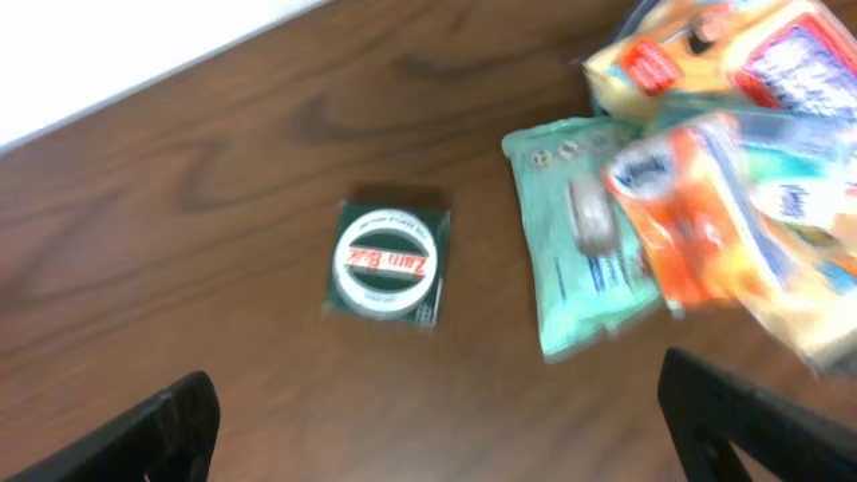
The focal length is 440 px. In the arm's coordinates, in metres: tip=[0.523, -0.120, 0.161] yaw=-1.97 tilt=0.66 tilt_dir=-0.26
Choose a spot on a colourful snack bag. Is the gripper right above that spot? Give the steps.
Colourful snack bag: pixel (763, 52)
Where the gripper would land: (454, 361)
Gap right in the image ≈ 0.152 m
Gap up in the image ≈ 0.148 m
Image right, in the arm's axes = (cos(yaw), sin(yaw)) = (cos(-1.97), sin(-1.97)) = (-0.389, -0.921)
Image up, in the arm's axes = (-sin(yaw), cos(yaw)) = (0.921, -0.389)
Move = gap right × image right + gap up × image up = 0.152 × (-0.389, -0.921) + 0.148 × (0.921, -0.389) = (0.077, -0.198) m
Goal = tip + move = (0.523, -0.120) + (0.077, -0.198) = (0.600, -0.318) m
Distance to move = √(0.077² + (-0.198)²) = 0.212 m
Lined up (within 0.02 m)? 0.212 ≥ 0.02, so no
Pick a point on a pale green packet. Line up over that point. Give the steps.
Pale green packet: pixel (596, 289)
Where the gripper would land: (454, 361)
Gap right in the image ≈ 0.074 m
Gap up in the image ≈ 0.038 m
Image right, in the arm's axes = (cos(yaw), sin(yaw)) = (cos(-1.97), sin(-1.97)) = (-0.389, -0.921)
Image up, in the arm's axes = (-sin(yaw), cos(yaw)) = (0.921, -0.389)
Move = gap right × image right + gap up × image up = 0.074 × (-0.389, -0.921) + 0.038 × (0.921, -0.389) = (0.006, -0.083) m
Goal = tip + move = (0.523, -0.120) + (0.006, -0.083) = (0.529, -0.203) m
Distance to move = √(0.006² + (-0.083)²) = 0.083 m
Already lined up (within 0.02 m)? 0.083 ≥ 0.02, so no
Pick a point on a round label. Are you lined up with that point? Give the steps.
Round label: pixel (384, 255)
Where the gripper would land: (454, 361)
Gap right in the image ≈ -0.037 m
Gap up in the image ≈ 0.058 m
Image right, in the arm's axes = (cos(yaw), sin(yaw)) = (cos(-1.97), sin(-1.97)) = (-0.389, -0.921)
Image up, in the arm's axes = (-sin(yaw), cos(yaw)) = (0.921, -0.389)
Move = gap right × image right + gap up × image up = -0.037 × (-0.389, -0.921) + 0.058 × (0.921, -0.389) = (0.068, 0.012) m
Goal = tip + move = (0.523, -0.120) + (0.068, 0.012) = (0.591, -0.108) m
Distance to move = √(0.068² + 0.012²) = 0.069 m
Lined up (within 0.02 m)? 0.069 ≥ 0.02, so no
